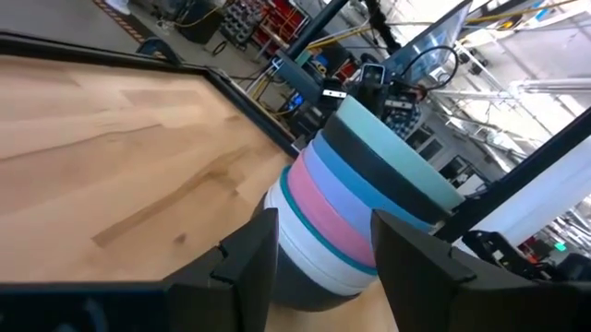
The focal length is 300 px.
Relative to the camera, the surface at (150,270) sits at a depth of 247mm.
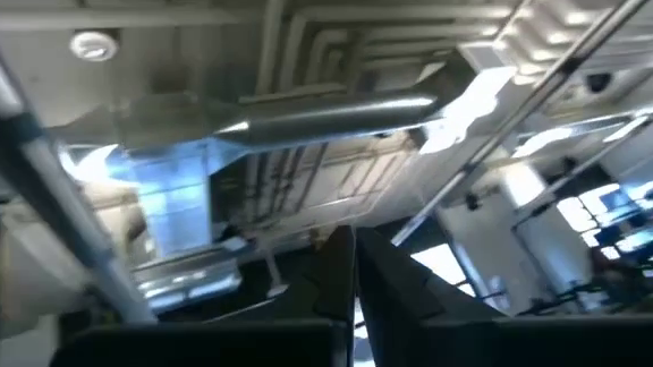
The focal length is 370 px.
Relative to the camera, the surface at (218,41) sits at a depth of 2205mm.
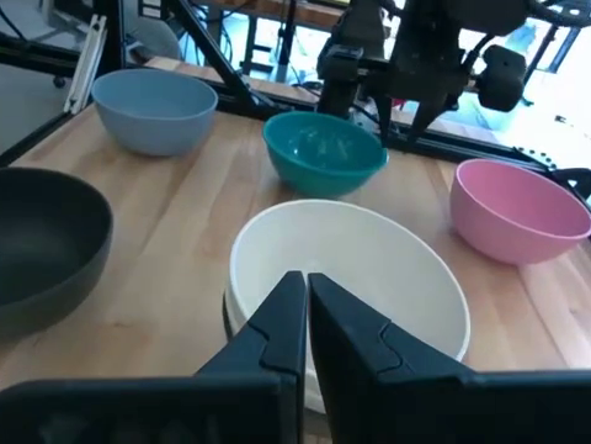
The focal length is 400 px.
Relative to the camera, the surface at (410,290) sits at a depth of 282mm.
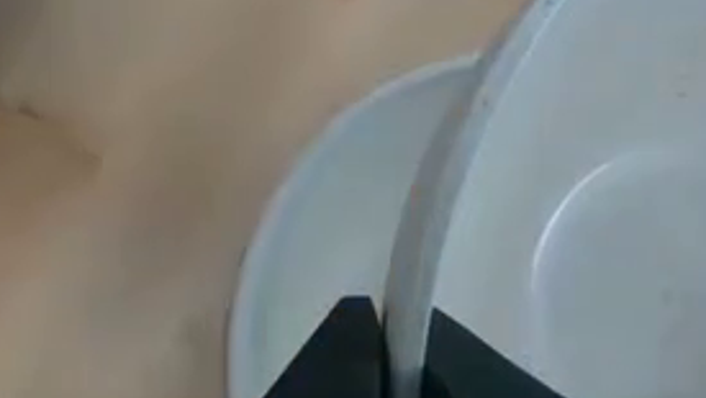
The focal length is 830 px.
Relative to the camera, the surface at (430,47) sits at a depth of 302mm.
